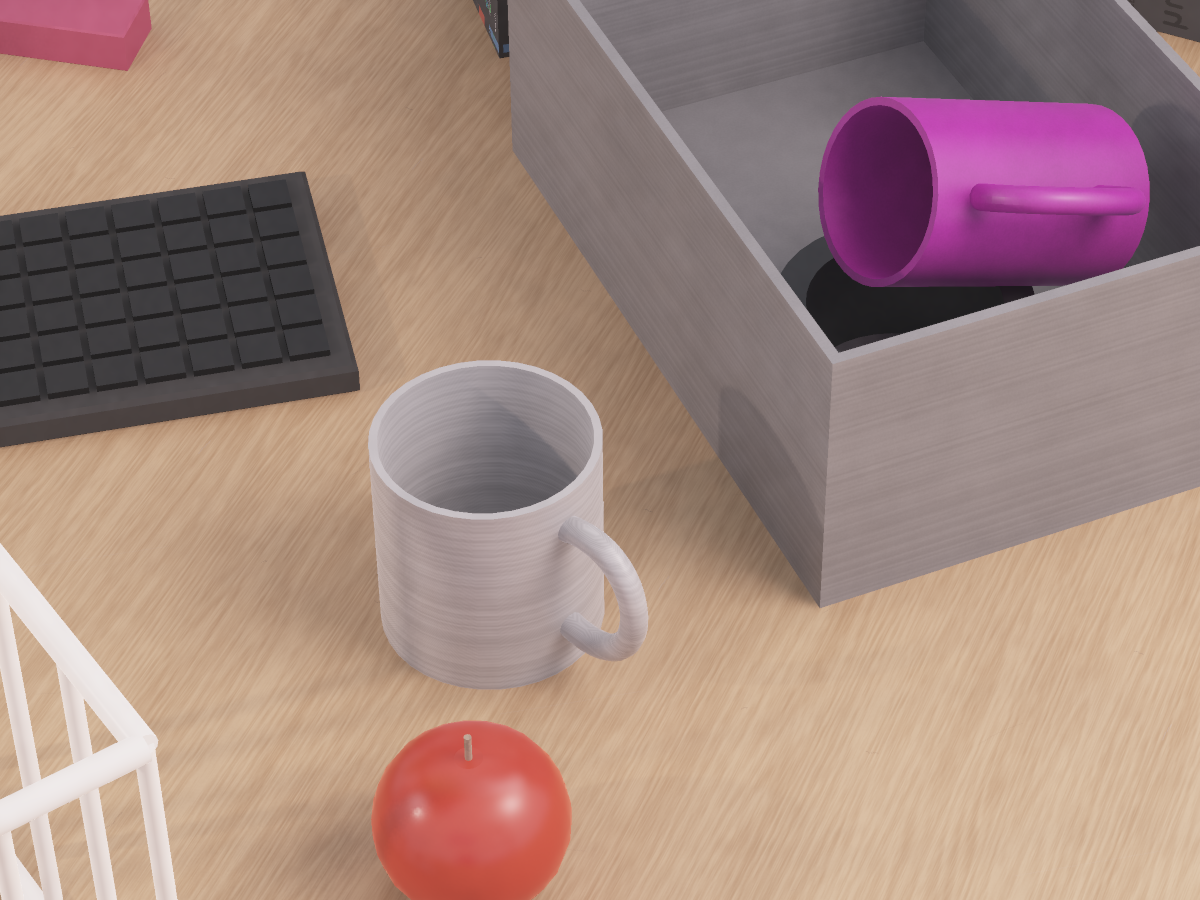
### Depth estimate for the mug near (500, 566), please. In centimetres, please.
about 116 cm

### Estimate depth: the surface at (603, 332). In centimetres, please.
about 134 cm

### Okay, how far behind the surface at (1083, 254) does the surface at (421, 55) sit (centimetres)?
about 23 cm

### Judging from the image, how far is the surface at (1097, 80) from the mug near (500, 566) (centimetres)?
about 35 cm

